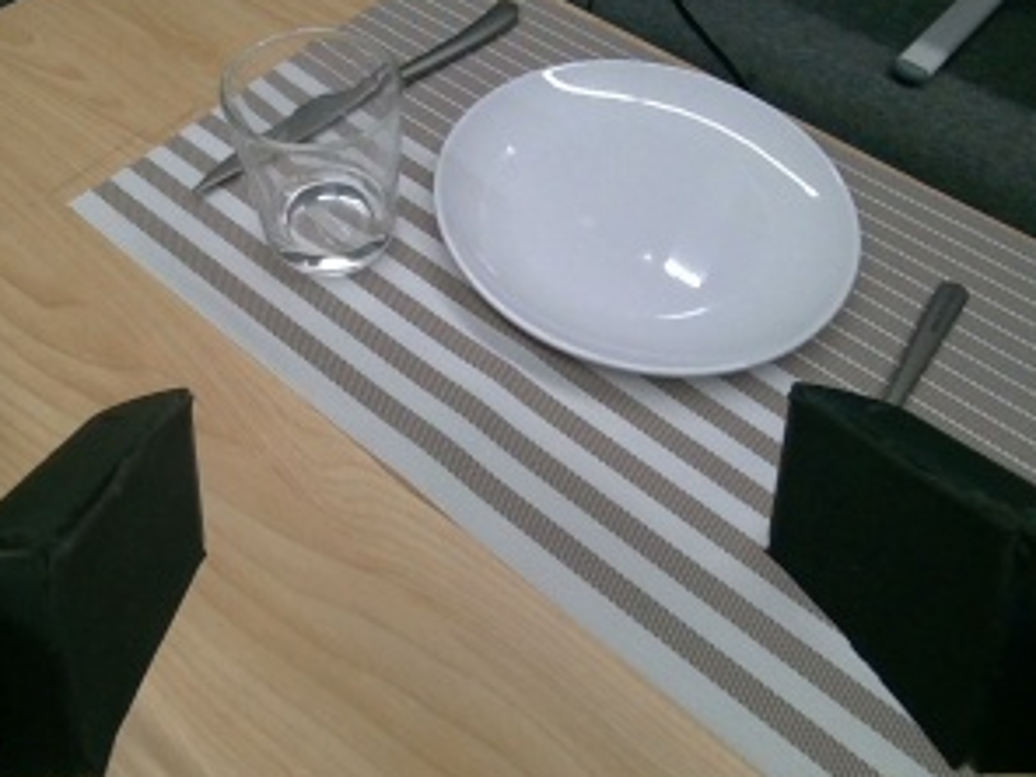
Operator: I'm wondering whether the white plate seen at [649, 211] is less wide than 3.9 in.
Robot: no
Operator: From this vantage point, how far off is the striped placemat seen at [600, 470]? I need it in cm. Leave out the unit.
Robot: 31.0
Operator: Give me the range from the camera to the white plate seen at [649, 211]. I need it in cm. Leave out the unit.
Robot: 37.7
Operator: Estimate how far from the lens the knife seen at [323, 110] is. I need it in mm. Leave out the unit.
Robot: 345
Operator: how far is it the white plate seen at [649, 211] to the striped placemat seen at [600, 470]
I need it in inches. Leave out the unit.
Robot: 5.6
